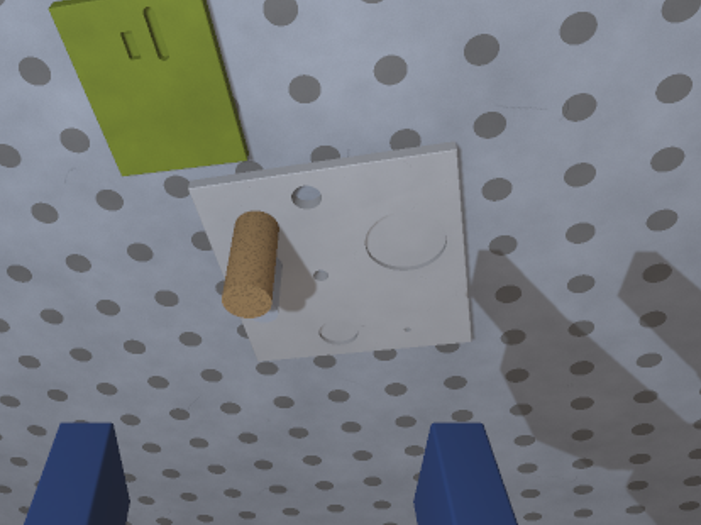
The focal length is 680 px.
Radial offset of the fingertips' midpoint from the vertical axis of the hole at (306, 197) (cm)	14.5 cm
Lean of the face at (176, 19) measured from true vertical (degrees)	90 degrees
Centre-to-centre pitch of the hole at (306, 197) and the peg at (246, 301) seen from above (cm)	4.0 cm
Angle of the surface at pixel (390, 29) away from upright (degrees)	90 degrees
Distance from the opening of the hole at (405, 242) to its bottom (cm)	0.4 cm
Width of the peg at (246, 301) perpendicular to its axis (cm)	2.8 cm
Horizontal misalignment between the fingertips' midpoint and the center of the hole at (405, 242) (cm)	18.9 cm
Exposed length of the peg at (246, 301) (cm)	6.2 cm
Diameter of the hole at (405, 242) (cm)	5.1 cm
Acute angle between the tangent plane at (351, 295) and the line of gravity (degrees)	90 degrees
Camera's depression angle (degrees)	45 degrees
